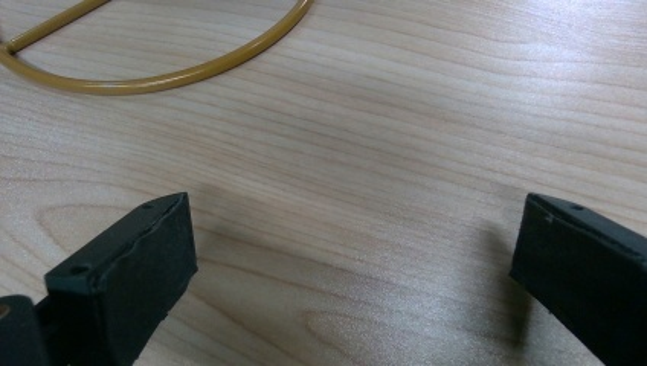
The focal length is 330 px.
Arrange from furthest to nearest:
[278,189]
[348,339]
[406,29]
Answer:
[406,29] > [278,189] > [348,339]

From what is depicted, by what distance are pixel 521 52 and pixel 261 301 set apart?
16.7 centimetres

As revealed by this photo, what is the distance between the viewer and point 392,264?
0.122 meters

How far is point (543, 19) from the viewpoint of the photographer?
0.172m

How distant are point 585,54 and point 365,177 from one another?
5.03 inches

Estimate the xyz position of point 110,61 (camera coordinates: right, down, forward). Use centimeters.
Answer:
(-11.9, -6.9, 18.4)

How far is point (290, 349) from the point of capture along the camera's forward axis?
0.369ft

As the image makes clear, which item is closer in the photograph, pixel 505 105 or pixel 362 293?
pixel 362 293

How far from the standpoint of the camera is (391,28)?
176 millimetres

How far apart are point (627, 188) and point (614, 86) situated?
0.175 ft

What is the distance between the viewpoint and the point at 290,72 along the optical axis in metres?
0.166

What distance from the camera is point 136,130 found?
15.8 centimetres

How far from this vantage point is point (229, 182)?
0.467ft

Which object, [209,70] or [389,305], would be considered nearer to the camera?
[389,305]

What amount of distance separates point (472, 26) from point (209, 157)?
150 millimetres

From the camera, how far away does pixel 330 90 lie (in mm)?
159

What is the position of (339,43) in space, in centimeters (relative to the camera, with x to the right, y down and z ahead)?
(0.9, -7.4, 17.3)
